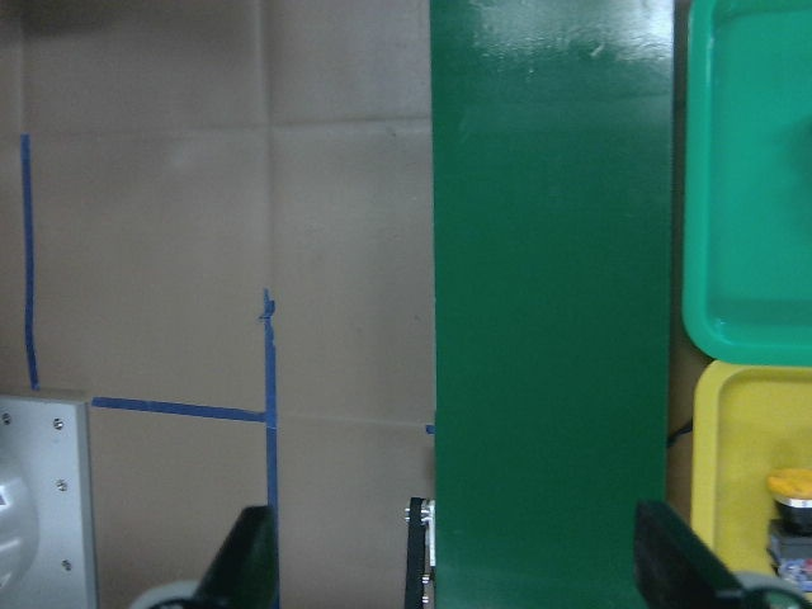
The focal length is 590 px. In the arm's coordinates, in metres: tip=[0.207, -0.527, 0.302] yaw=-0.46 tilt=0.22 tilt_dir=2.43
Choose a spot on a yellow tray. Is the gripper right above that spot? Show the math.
Yellow tray: pixel (754, 409)
Spot straight below the gripper: (502, 378)
Offset right in the image: about 0.174 m
Offset up in the image: about -0.030 m
Image right, in the arm's axes = (cos(yaw), sin(yaw)) = (cos(-0.46), sin(-0.46)) = (0.896, -0.444)
Image up, in the arm's axes = (-sin(yaw), cos(yaw)) = (0.444, 0.896)
Move = offset right * image right + offset up * image up = 0.174 * (0.896, -0.444) + (-0.030) * (0.444, 0.896) = (0.143, -0.104) m
Target = tip + move = (0.207, -0.527) + (0.143, -0.104) = (0.350, -0.631) m
Distance to move = sqrt(0.143^2 + (-0.104)^2) = 0.177 m
Lined up (within 0.02 m)? 0.177 >= 0.02, so no
